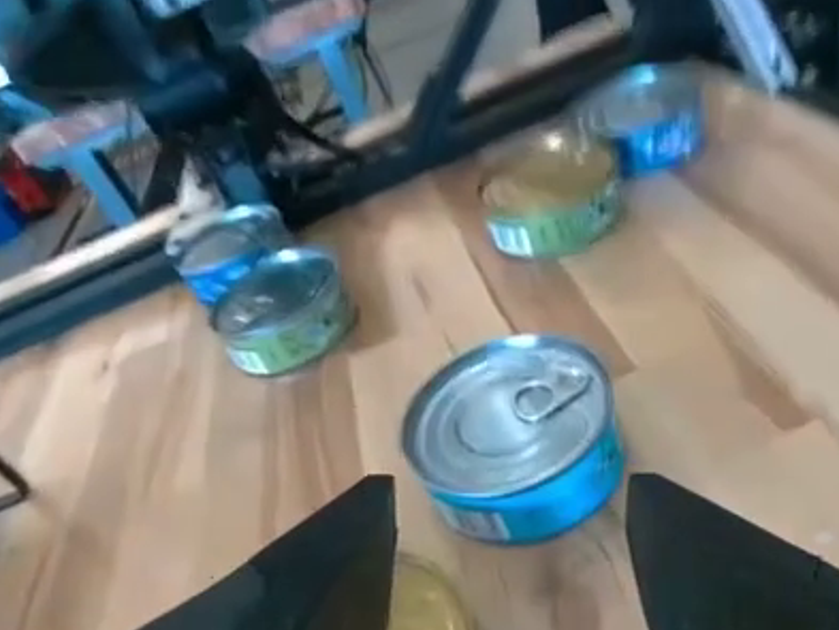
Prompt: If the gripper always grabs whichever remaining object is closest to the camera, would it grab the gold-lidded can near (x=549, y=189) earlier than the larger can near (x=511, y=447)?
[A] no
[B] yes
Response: [A] no

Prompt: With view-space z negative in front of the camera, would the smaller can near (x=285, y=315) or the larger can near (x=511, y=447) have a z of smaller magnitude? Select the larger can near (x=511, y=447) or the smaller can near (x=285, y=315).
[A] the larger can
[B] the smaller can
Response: [A] the larger can

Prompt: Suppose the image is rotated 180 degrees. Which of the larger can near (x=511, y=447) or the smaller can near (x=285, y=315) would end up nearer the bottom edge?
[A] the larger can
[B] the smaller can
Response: [B] the smaller can

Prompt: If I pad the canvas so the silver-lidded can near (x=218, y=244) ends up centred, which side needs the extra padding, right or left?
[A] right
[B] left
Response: [B] left

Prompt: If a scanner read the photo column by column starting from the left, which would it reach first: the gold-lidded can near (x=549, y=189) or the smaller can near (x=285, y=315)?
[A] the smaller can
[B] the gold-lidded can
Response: [A] the smaller can

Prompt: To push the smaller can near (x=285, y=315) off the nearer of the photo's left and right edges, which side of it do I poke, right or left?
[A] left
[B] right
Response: [B] right

